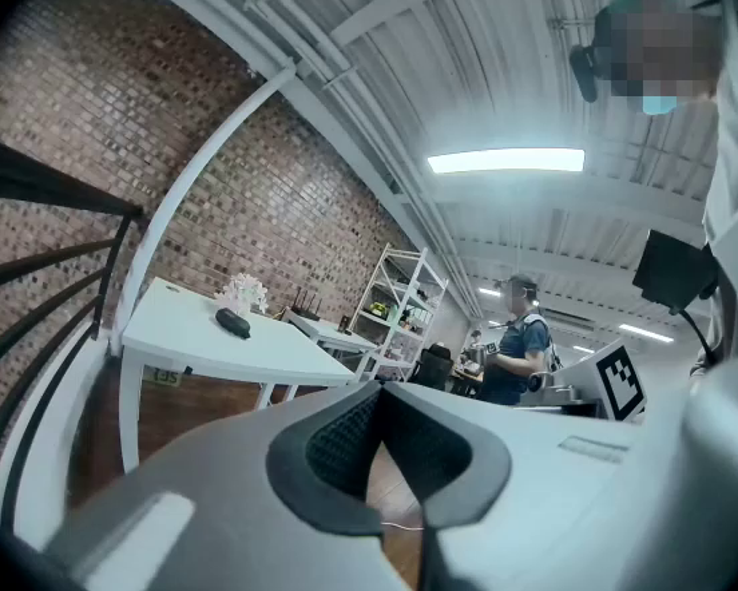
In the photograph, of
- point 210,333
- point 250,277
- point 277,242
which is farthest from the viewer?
point 277,242

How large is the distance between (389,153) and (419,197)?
2.413 ft

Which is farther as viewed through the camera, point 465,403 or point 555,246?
point 555,246

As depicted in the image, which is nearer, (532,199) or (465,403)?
(465,403)

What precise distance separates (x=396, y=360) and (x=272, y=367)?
2183mm

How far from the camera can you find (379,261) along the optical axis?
258.9cm

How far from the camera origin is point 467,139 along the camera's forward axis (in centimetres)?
153.9

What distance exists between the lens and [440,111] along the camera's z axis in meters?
1.38

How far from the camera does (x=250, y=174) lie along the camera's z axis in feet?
4.24

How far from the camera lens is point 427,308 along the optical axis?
2603 millimetres

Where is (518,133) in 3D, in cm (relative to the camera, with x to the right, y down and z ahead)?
(130.6, -141.8, 119.0)

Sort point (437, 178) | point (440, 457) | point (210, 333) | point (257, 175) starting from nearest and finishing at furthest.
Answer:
point (440, 457), point (210, 333), point (257, 175), point (437, 178)

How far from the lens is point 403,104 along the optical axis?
146.4cm

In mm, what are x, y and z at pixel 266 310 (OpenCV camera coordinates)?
(-917, 145, 1714)

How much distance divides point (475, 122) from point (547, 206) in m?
1.18

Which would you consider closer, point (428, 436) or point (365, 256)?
point (428, 436)

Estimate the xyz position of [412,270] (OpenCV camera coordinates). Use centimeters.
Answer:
(62.6, -35.6, 284.5)

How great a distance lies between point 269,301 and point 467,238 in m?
3.29

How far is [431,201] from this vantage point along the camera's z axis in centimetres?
220.3

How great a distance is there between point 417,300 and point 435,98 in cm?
210.9

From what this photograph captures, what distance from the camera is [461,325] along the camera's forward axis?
5.57 meters

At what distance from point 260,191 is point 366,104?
1.23 meters

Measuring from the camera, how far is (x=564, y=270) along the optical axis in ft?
7.58
